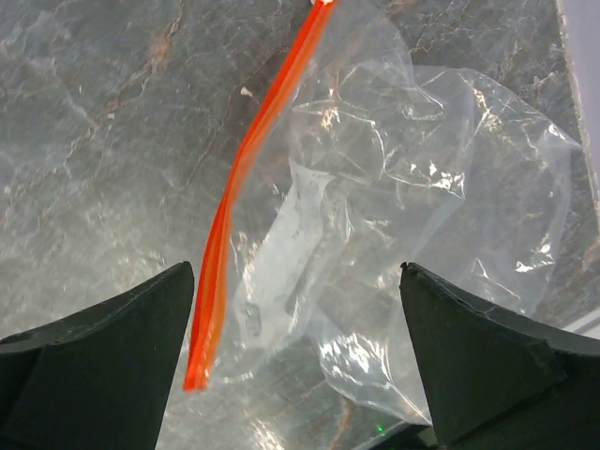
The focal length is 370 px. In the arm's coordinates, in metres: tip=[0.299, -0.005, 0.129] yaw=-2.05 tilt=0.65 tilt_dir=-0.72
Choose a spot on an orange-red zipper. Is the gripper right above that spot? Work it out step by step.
Orange-red zipper: at (211, 300)
Going straight down, the gripper lands at: (266, 206)
Gap right in the image ≈ -0.037 m
Gap up in the image ≈ -0.034 m
Image right, in the arm's axes = (cos(yaw), sin(yaw)) = (cos(-2.05), sin(-2.05)) = (-0.461, -0.887)
Image up, in the arm's axes = (-sin(yaw), cos(yaw)) = (0.887, -0.461)
Move = gap right × image right + gap up × image up = -0.037 × (-0.461, -0.887) + (-0.034) × (0.887, -0.461) = (-0.013, 0.048) m
Target = tip + move = (0.299, -0.005) + (-0.013, 0.048) = (0.286, 0.043) m
Length of the move = √((-0.013)² + 0.048²) = 0.050 m
Lined up (within 0.02 m)? 0.050 ≥ 0.02, so no
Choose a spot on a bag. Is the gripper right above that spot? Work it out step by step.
Bag: at (378, 163)
Going straight down, the gripper lands at: (266, 206)
Gap right in the image ≈ 0.084 m
Gap up in the image ≈ 0.029 m
Image right, in the arm's axes = (cos(yaw), sin(yaw)) = (cos(-2.05), sin(-2.05)) = (-0.461, -0.887)
Image up, in the arm's axes = (-sin(yaw), cos(yaw)) = (0.887, -0.461)
Move = gap right × image right + gap up × image up = 0.084 × (-0.461, -0.887) + 0.029 × (0.887, -0.461) = (-0.013, -0.088) m
Target = tip + move = (0.299, -0.005) + (-0.013, -0.088) = (0.286, -0.093) m
Length of the move = √((-0.013)² + (-0.088)²) = 0.089 m
Lined up (within 0.02 m)? 0.089 ≥ 0.02, so no
